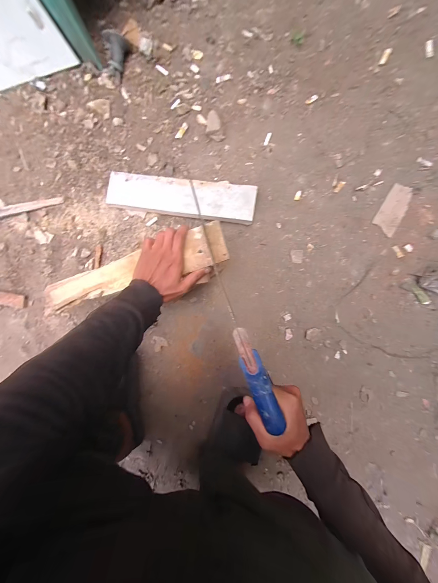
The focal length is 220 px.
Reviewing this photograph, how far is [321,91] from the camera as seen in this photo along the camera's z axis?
0.478 meters

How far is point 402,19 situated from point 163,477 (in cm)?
116.2

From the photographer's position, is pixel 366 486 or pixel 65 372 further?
pixel 366 486

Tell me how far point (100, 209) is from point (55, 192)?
0.428 feet

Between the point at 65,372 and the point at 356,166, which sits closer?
the point at 65,372

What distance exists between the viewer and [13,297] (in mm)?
586

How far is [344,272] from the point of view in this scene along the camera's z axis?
500 mm

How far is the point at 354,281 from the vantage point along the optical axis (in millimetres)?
495

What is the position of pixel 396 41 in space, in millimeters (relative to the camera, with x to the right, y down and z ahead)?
(365, -515, 453)

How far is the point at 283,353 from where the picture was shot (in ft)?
1.719

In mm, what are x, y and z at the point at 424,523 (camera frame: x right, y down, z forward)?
(457, 515, 489)

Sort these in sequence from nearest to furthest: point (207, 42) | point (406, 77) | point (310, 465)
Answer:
point (310, 465) < point (406, 77) < point (207, 42)

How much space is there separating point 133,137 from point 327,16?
0.489m

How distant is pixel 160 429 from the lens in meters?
0.570

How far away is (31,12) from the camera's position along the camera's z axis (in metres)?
0.449

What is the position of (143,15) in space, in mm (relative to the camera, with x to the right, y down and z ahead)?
(-178, -653, 521)

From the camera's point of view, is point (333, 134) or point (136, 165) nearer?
point (333, 134)

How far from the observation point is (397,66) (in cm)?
45.6

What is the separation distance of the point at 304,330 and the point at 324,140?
1.414 feet

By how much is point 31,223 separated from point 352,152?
802 millimetres

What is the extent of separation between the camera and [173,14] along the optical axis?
0.510 meters

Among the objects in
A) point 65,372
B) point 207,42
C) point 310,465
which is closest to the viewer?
point 65,372

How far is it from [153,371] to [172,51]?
0.762 m
